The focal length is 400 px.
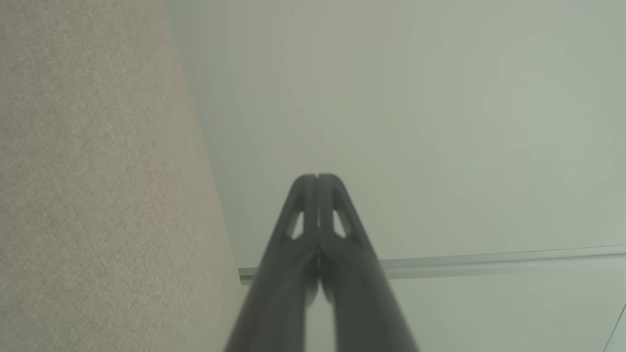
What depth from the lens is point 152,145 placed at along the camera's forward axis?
302 mm

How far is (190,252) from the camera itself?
0.358 metres

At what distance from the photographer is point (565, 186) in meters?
0.774

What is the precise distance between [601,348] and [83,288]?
4.070 feet

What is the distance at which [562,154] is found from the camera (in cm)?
74.3

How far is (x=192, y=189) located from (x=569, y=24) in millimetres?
641

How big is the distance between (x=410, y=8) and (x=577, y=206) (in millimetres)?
534

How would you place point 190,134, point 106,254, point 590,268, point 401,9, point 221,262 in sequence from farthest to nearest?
1. point 590,268
2. point 401,9
3. point 221,262
4. point 190,134
5. point 106,254

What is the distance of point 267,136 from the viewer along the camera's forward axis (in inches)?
30.81

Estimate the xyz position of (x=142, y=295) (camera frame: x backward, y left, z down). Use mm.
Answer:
(-268, 112, 79)

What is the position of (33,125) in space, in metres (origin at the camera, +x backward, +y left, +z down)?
(-0.182, 0.128, -0.023)

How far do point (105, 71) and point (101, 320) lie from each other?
147mm

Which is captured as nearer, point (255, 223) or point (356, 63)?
point (356, 63)

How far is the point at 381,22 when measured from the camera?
0.652 metres

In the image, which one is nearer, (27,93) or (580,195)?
(27,93)

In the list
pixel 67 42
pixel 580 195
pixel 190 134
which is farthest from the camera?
pixel 580 195

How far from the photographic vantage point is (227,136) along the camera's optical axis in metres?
0.785

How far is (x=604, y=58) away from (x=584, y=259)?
45.2 centimetres

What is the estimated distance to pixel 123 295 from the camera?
245 millimetres

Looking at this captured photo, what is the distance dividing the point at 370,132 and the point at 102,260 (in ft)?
1.954

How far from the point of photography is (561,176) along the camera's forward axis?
0.765 meters

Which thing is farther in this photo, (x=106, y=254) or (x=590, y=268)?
(x=590, y=268)

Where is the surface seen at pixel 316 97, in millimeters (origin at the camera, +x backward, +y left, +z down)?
(-734, -6, -144)
